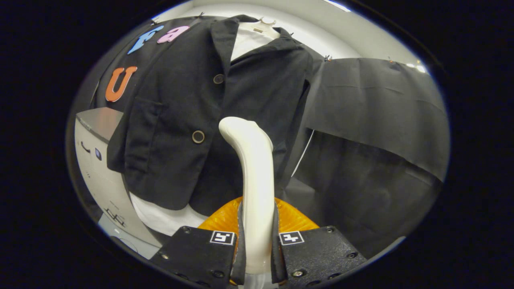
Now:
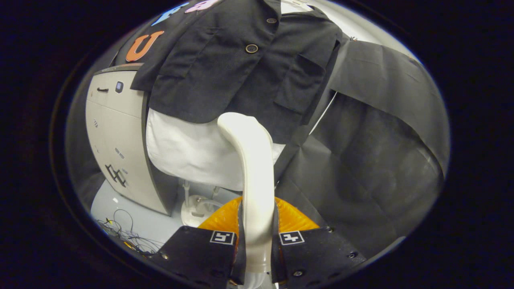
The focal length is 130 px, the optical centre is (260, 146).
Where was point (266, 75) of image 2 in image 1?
[220, 165]
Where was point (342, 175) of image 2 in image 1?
[328, 211]
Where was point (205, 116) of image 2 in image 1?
[176, 205]
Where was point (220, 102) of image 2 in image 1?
[184, 196]
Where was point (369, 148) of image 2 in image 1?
[353, 183]
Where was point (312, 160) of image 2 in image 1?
[296, 201]
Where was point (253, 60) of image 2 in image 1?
[202, 154]
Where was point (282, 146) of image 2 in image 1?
hidden
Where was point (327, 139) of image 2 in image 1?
[310, 180]
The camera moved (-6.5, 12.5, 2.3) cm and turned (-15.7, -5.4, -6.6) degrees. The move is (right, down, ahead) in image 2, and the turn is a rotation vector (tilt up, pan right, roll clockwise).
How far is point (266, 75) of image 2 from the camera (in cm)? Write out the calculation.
In image 1: (220, 165)
Lens distortion: too large to triangulate
Depth by eye ~ 21.2 cm
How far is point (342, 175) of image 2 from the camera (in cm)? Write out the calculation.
In image 1: (328, 211)
Lens distortion: too large to triangulate
Depth by eye ~ 64.6 cm
